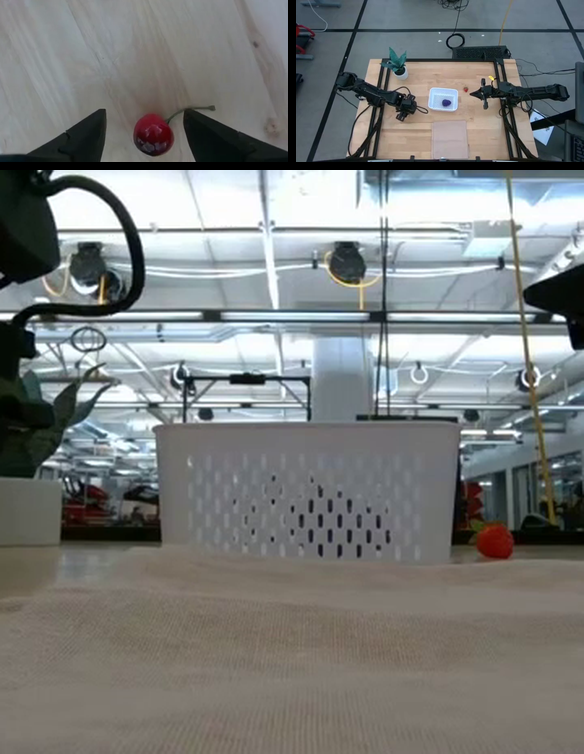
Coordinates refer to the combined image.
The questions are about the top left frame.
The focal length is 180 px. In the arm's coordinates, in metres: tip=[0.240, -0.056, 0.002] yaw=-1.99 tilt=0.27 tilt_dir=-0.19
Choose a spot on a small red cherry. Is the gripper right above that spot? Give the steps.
Small red cherry: pixel (153, 135)
Going straight down, the gripper lands at: (147, 118)
Gap right in the image ~ 0.004 m
Gap up in the image ~ -0.007 m
Image right, in the arm's axes = (cos(yaw), sin(yaw)) = (cos(-1.99), sin(-1.99)) = (-0.407, -0.913)
Image up, in the arm's axes = (-sin(yaw), cos(yaw)) = (0.913, -0.407)
Move = gap right * image right + gap up * image up = 0.004 * (-0.407, -0.913) + (-0.007) * (0.913, -0.407) = (-0.008, -0.001) m
New position = tip + move = (0.240, -0.056) + (-0.008, -0.001) = (0.232, -0.057) m
Length of the move = sqrt((-0.008)**2 + (-0.001)**2) = 0.008 m
Lined up (within 0.02 m)? 0.008 < 0.02, so yes
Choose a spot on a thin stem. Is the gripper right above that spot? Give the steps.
Thin stem: pixel (203, 107)
Going straight down, the gripper lands at: (147, 118)
Gap right in the image ~ 0.036 m
Gap up in the image ~ 0.006 m
Image right, in the arm's axes = (cos(yaw), sin(yaw)) = (cos(-1.99), sin(-1.99)) = (-0.407, -0.913)
Image up, in the arm's axes = (-sin(yaw), cos(yaw)) = (0.913, -0.407)
Move = gap right * image right + gap up * image up = 0.036 * (-0.407, -0.913) + 0.006 * (0.913, -0.407) = (-0.009, -0.035) m
New position = tip + move = (0.240, -0.056) + (-0.009, -0.035) = (0.231, -0.091) m
Length of the move = sqrt((-0.009)**2 + (-0.035)**2) = 0.036 m
Lined up (within 0.02 m)? 0.036 >= 0.02, so no
